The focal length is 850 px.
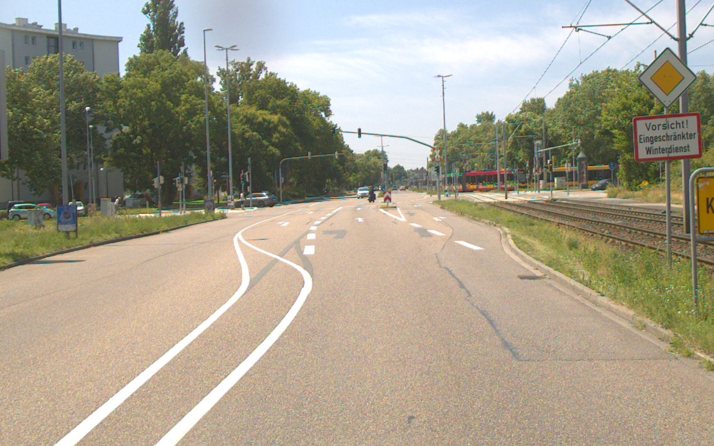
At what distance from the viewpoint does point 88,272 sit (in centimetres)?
1849

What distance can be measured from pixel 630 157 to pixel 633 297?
2.40 metres

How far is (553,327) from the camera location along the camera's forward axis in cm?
919

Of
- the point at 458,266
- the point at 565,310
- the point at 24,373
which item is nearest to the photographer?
the point at 24,373

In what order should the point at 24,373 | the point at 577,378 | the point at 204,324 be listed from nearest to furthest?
1. the point at 577,378
2. the point at 24,373
3. the point at 204,324

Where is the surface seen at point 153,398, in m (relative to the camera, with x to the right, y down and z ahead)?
(-1.50, 1.23, 6.34)

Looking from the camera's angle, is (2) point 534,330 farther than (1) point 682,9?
No

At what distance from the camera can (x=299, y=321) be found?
1000 cm

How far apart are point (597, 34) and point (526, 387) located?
1995 cm

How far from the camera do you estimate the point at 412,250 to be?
2049 centimetres

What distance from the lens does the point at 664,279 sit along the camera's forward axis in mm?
10800

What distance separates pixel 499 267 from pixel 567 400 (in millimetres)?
9815

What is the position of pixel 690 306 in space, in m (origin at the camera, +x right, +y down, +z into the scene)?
(3.61, 0.87, 9.10)

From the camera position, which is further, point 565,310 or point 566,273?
point 566,273

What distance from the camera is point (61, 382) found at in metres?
7.03

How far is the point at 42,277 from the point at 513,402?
14080 mm

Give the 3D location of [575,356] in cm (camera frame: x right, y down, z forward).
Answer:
(198, 115, 765)

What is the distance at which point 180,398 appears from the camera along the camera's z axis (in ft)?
20.6

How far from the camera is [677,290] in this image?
32.0ft

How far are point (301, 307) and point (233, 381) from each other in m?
4.32

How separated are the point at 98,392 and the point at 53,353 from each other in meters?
2.09

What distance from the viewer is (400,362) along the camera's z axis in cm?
754

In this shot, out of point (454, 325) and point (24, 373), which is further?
point (454, 325)
